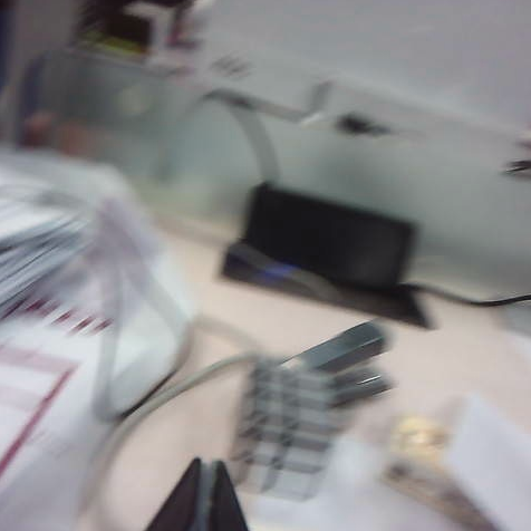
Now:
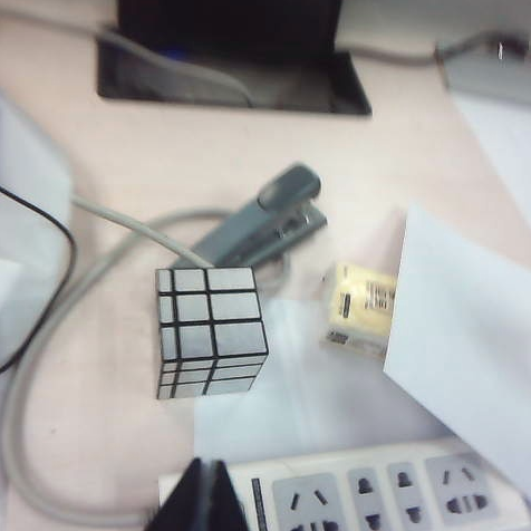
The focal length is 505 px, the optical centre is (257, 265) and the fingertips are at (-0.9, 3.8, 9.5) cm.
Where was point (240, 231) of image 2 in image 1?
[319, 359]
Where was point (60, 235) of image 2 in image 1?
[175, 342]
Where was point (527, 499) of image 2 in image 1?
out of view
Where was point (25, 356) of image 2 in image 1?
[128, 417]
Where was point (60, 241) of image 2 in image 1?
[174, 346]
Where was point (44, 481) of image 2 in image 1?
[115, 518]
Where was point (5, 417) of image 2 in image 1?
[99, 456]
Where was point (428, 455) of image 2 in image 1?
out of view
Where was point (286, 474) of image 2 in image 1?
out of view
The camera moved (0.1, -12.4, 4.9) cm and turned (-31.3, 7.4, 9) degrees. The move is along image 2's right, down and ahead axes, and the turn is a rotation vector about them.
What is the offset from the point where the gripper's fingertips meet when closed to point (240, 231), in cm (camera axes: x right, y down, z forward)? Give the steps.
Match in image 1: (319, 359)
Lens distortion: small
Corrected for the turn = (319, 359) rotated by (31.3, -7.4, -9) degrees = (245, 68)
Parallax in y = 68 - 231 = -163 px
Pixels from centre = 68 - 265 = -197 px
Depth = (focal length × move down - pixels from centre × move ahead) / parallax = (505 × (-12.4) - (-197) × 4.9) / (-163) = (-6262 - (-965.3)) / (-163) = -5296.7 / (-163) = 32.5 cm
Right of the camera = (x - centre x) × depth / focal length = (240 - 257) × 32.5 / 505 = -1.1 cm
Down from the camera = (y - centre y) × depth / focal length = (231 - 265) × 32.5 / 505 = -2.2 cm
From the fingertips = (right, down, depth) - fingertips = (-1.1, -2.2, 32.5) - (-0.9, 3.8, 9.5) = (-0.2, -6.0, 23.0) cm
Between the fingers? no
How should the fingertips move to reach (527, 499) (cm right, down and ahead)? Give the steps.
Match in image 1: out of view, so can't triangulate
Estimated depth ≈ 28.3 cm
Right of the camera ≈ 15.0 cm
Down from the camera ≈ 13.0 cm
From the fingertips = (right, down, depth) - fingertips = (15.0, 13.0, 28.3) - (-0.9, 3.8, 9.5) = (15.9, 9.2, 18.8) cm
Between the fingers? no
